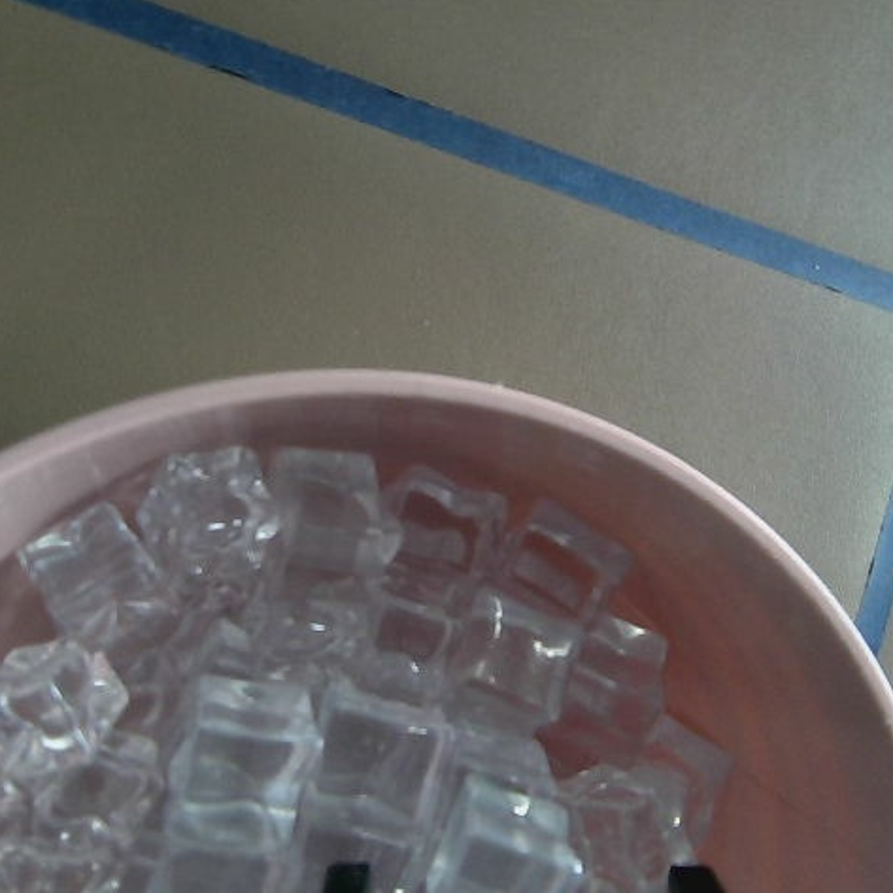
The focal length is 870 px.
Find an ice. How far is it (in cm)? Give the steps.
Pixel: (108, 599)
Endpoints: (65, 524), (138, 648)
Span in pixels = √((138 - 65)² + (648 - 524)²) = 144 px
Actual span ≈ 2.7 cm
Depth = focal length · actual span / span in pixels = 870 · 2.7 / 144 = 16.3 cm
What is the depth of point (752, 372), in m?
0.24
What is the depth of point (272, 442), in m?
0.16
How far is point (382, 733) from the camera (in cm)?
16.8
